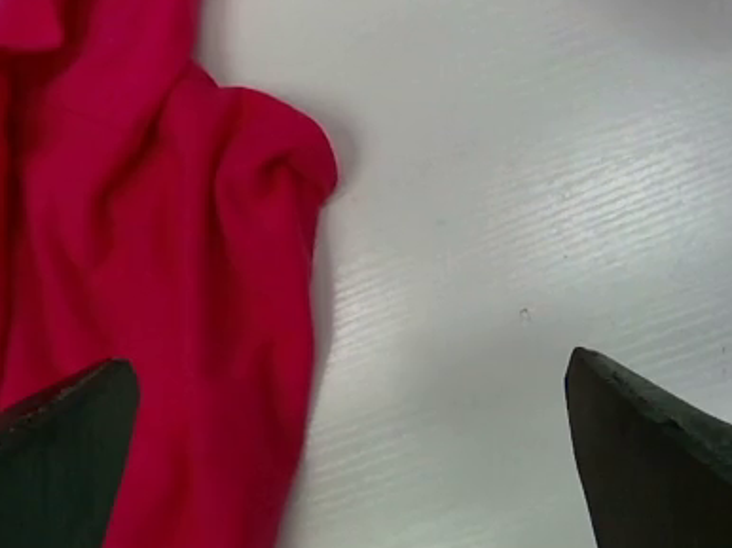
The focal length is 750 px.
**how far r the fingers from the red cloth at pixel (16,194)
Answer in a sentence.**
Measured at the fingertips, my distance to the red cloth at pixel (16,194) is 20.5 cm.

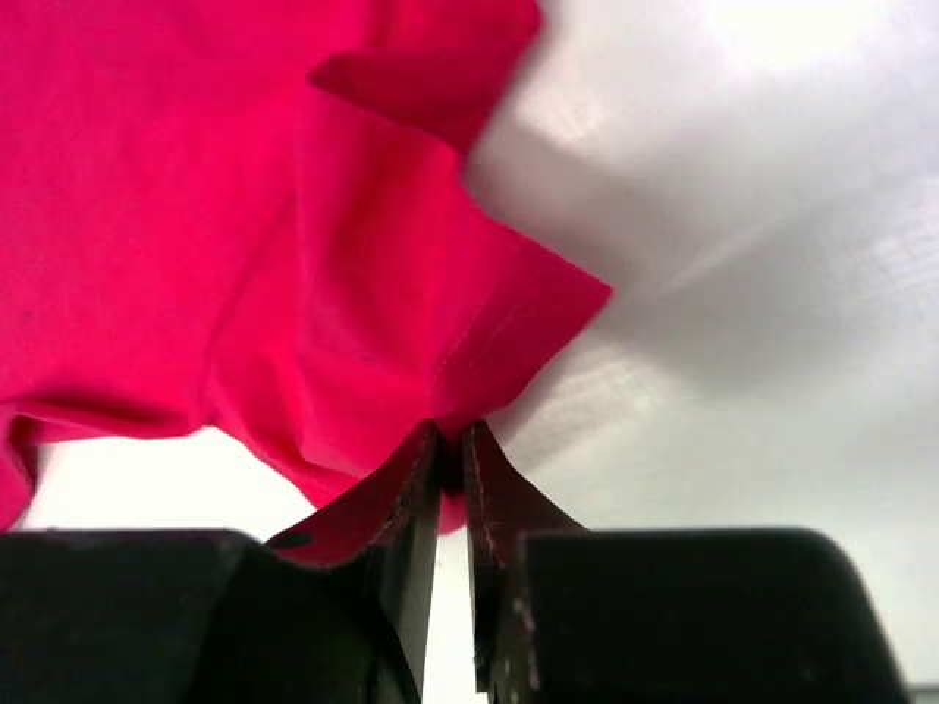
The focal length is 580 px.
**how far r the fingers from the red cloth at pixel (250,250)
Answer in a sentence.**
Measured at the fingertips, my distance to the red cloth at pixel (250,250) is 11.6 cm.

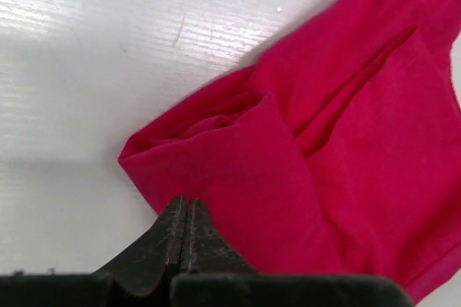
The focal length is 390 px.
**how far r the fingers from the red cloth at pixel (332,156)
Answer in a sentence.**
Measured at the fingertips, my distance to the red cloth at pixel (332,156) is 11.7 cm.

